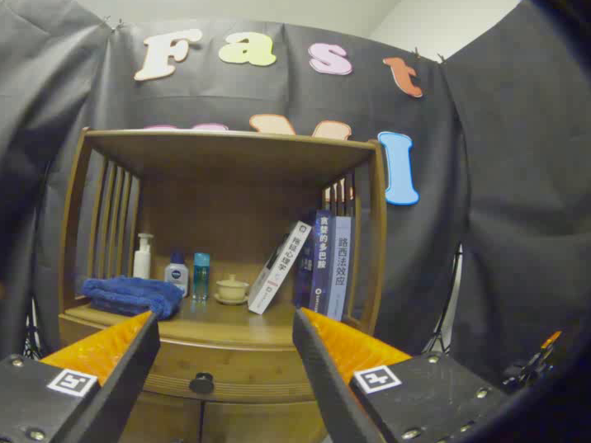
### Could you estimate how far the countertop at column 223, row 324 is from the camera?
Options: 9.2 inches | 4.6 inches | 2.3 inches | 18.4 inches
18.4 inches

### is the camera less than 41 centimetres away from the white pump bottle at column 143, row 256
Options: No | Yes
No

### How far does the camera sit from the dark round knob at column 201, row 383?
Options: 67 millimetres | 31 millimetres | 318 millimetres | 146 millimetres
318 millimetres

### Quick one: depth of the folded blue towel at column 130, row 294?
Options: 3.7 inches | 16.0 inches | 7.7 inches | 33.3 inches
16.0 inches

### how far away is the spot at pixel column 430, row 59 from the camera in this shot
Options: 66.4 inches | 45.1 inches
45.1 inches

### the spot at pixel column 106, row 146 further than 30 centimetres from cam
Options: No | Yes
Yes

